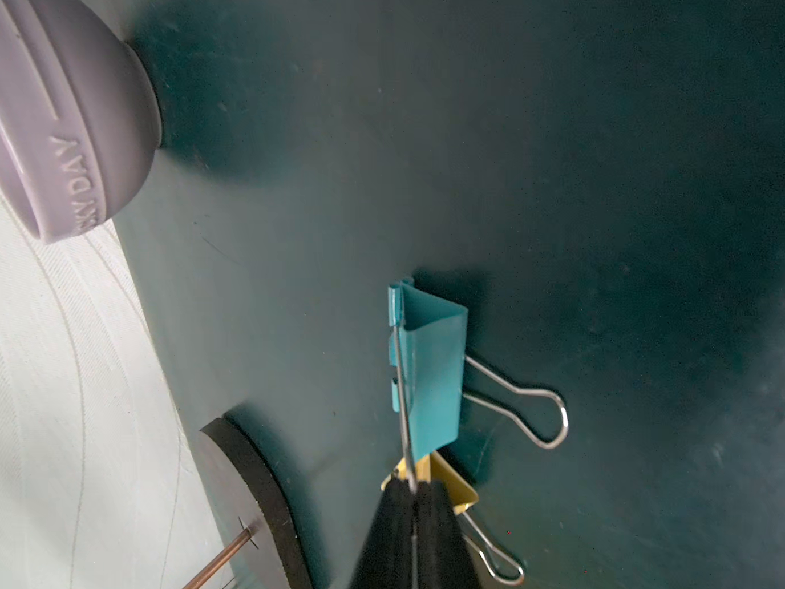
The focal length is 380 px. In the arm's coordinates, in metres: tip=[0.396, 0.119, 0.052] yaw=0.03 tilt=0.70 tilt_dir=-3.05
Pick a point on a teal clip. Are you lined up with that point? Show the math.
Teal clip: at (432, 376)
Going straight down, the gripper lands at: (489, 406)
Error right in the picture ≈ -0.013 m
Error up in the picture ≈ 0.014 m
Picture right, in the arm's axes = (cos(yaw), sin(yaw)) = (cos(0.03), sin(0.03)) = (1.000, 0.030)
Picture up, in the arm's axes = (-sin(yaw), cos(yaw)) = (-0.030, 1.000)
Move = error right · picture right + error up · picture up = -0.013 · (1.000, 0.030) + 0.014 · (-0.030, 1.000) = (-0.013, 0.014) m
New position = tip + move = (0.396, 0.119) + (-0.013, 0.014) = (0.383, 0.133) m
Length of the move = √((-0.013)² + 0.014²) = 0.019 m
Lined up (within 0.02 m)? 0.019 < 0.02, so yes
